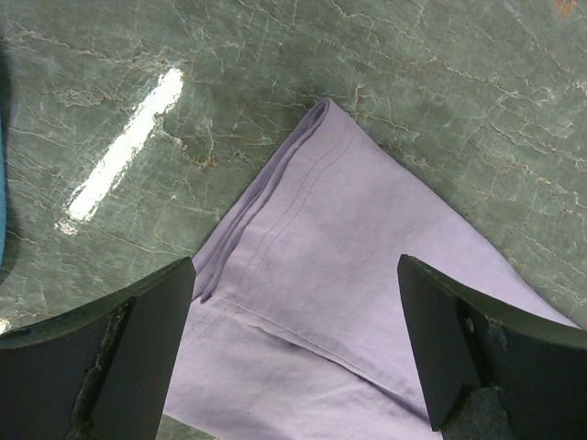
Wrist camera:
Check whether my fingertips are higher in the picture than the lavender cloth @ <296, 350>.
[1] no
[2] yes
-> 2
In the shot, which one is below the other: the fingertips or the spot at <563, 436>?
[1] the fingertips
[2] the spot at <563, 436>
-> 2
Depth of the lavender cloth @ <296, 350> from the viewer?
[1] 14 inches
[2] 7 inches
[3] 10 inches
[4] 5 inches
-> 3
